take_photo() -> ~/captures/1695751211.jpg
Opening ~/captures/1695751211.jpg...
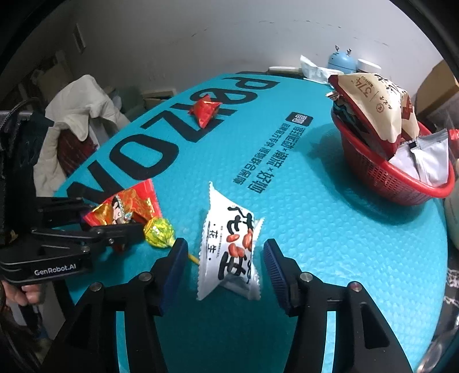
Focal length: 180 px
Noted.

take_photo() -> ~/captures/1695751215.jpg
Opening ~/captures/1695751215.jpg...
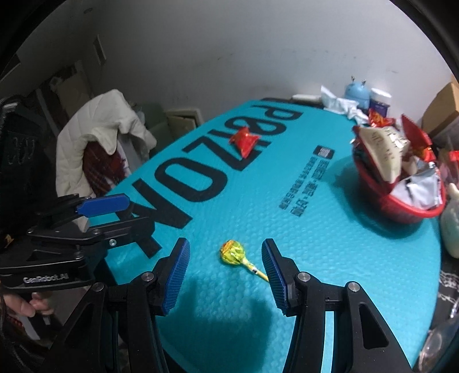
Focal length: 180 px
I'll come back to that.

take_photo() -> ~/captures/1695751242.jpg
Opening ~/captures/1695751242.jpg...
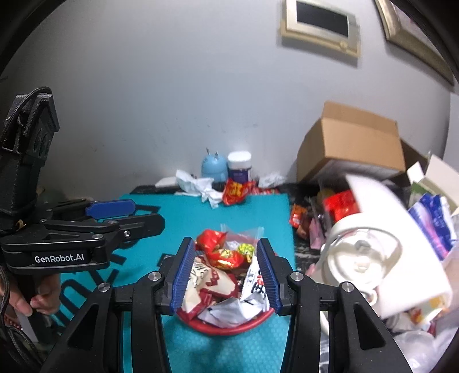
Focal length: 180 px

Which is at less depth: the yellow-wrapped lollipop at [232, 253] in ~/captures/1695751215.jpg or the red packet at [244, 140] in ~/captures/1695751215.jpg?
the yellow-wrapped lollipop
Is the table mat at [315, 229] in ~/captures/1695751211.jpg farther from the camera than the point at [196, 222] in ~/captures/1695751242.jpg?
no
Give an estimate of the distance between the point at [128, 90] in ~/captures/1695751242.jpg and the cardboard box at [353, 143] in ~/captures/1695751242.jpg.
66.8 cm
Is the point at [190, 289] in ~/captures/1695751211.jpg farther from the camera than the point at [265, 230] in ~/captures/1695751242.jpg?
no
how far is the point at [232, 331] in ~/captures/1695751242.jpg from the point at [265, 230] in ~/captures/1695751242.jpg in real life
24.2 cm
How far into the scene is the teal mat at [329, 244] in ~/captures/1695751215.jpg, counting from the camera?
17.7 cm
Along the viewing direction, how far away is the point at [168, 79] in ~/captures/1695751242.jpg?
43.4 cm
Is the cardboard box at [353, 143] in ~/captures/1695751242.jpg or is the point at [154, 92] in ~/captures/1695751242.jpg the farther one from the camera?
the point at [154, 92] in ~/captures/1695751242.jpg
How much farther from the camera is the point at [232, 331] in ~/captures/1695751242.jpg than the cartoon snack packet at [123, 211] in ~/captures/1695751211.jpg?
3.1 cm
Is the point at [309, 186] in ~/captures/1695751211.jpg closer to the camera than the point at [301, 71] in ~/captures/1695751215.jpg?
yes
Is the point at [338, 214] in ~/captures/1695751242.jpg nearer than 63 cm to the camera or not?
yes
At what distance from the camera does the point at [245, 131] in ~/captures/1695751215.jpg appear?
34.0 cm
